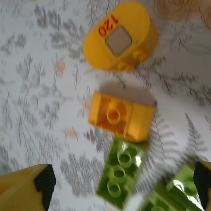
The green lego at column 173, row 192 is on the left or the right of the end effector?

right

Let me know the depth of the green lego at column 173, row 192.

14.8 cm

